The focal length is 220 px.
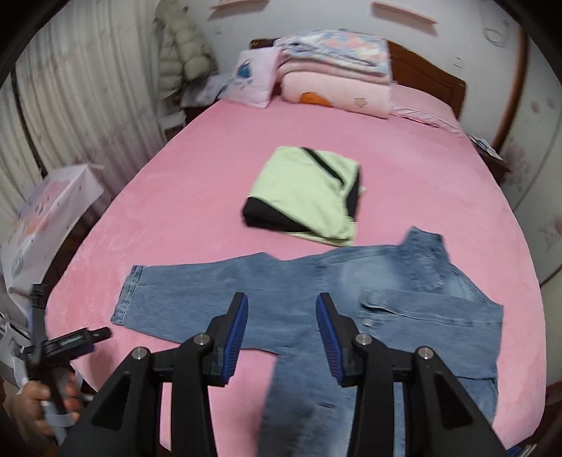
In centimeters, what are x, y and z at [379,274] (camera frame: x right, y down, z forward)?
(21.2, 7.0, 43.1)

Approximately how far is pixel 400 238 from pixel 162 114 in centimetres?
207.1

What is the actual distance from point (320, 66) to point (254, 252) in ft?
3.495

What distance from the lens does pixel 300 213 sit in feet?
1.569

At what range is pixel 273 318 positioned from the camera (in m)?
0.373

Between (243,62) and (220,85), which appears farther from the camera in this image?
(220,85)

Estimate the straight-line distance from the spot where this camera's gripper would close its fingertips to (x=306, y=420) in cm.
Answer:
28.2

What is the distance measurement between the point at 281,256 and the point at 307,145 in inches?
20.14

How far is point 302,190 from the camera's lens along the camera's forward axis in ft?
1.697

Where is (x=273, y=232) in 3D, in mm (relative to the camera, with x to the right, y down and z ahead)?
(-20, -24, 504)

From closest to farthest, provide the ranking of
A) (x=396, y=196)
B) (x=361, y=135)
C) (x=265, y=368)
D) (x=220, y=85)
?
(x=265, y=368)
(x=396, y=196)
(x=361, y=135)
(x=220, y=85)

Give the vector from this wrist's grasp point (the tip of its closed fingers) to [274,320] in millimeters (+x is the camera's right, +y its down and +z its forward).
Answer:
(-15, 104, 241)

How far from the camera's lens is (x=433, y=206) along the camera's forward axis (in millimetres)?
570

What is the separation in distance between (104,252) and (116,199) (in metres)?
0.252

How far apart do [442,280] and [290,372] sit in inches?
15.91

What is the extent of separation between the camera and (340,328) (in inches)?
3.04

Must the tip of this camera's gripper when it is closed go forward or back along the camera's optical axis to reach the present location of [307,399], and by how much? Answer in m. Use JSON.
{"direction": "forward", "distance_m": 0.151}

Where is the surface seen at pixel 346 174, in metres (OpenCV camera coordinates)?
(0.175, -0.183, 0.546)

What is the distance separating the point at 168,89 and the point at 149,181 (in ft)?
3.563

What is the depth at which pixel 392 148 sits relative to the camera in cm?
77.7

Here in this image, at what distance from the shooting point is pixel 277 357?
33.0cm

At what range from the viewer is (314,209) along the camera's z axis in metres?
0.487

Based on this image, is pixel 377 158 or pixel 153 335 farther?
pixel 377 158

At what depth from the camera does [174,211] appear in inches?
21.94

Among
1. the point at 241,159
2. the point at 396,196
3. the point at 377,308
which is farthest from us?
the point at 241,159

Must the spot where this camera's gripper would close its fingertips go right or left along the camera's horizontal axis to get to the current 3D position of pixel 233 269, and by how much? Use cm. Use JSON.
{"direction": "left", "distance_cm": 10.0}

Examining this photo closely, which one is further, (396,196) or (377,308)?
(396,196)
